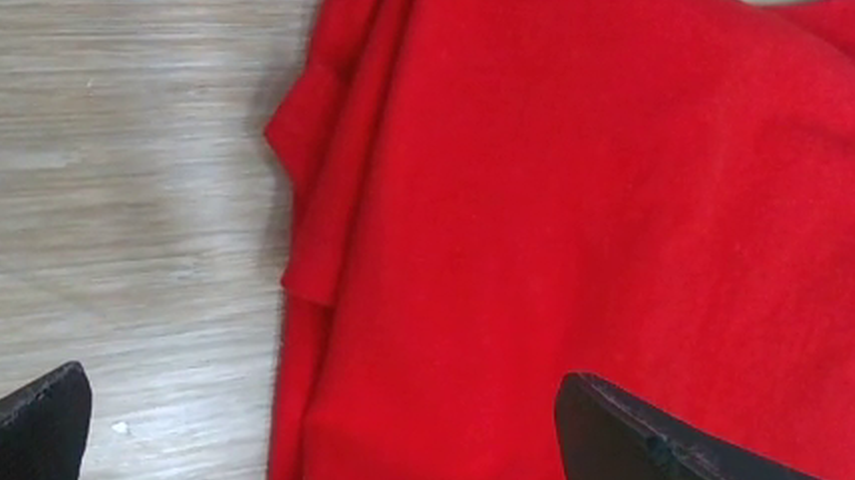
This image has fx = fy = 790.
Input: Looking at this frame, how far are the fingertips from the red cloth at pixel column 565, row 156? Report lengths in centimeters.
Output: approx. 13.7 cm
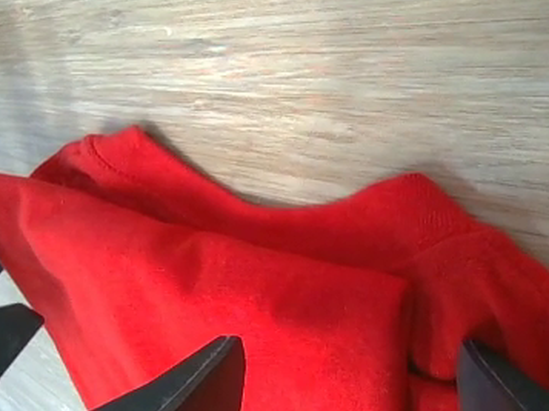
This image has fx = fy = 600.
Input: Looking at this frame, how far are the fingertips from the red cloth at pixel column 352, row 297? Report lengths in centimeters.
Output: approx. 1.3 cm
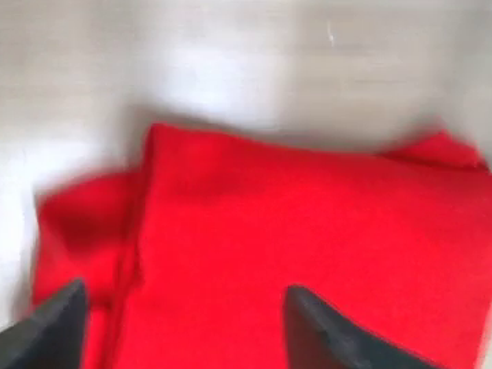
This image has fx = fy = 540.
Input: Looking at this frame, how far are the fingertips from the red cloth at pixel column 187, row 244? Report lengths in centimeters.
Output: approx. 10.6 cm
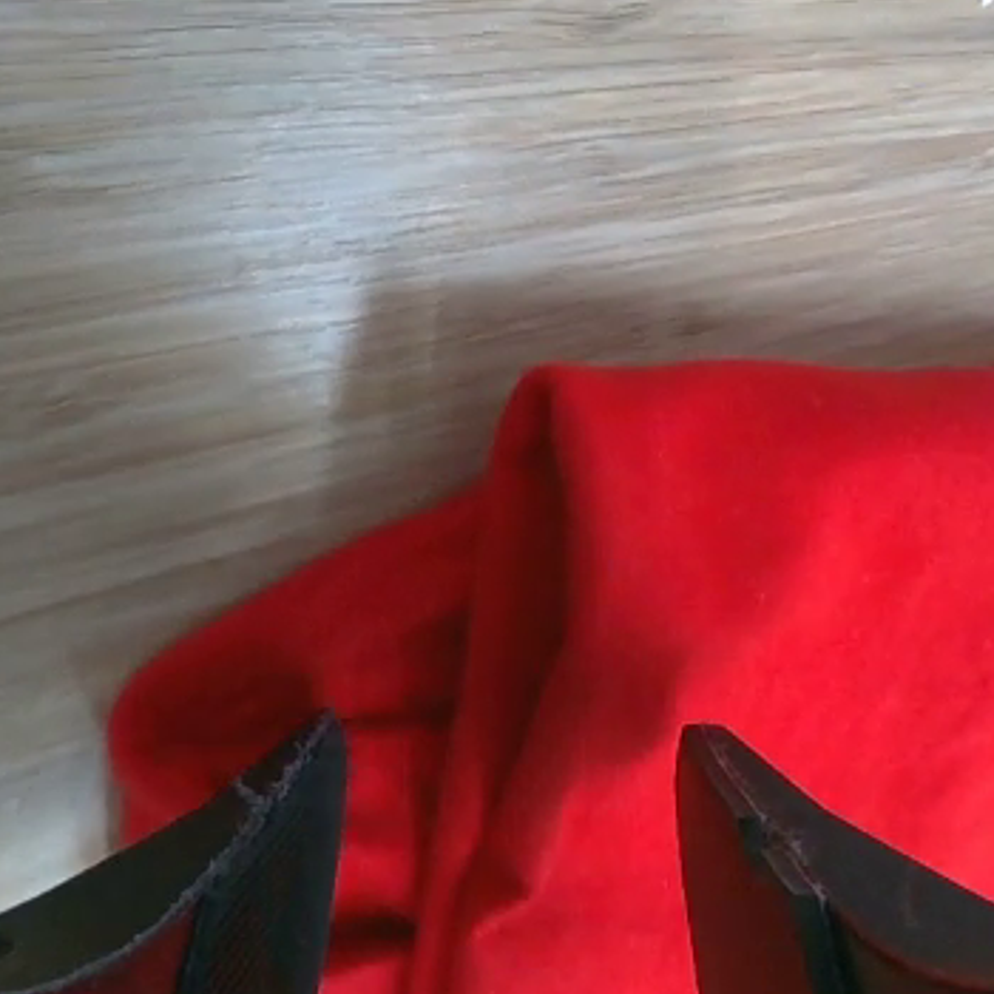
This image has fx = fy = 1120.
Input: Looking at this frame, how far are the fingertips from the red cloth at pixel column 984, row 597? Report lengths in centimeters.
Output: approx. 8.8 cm
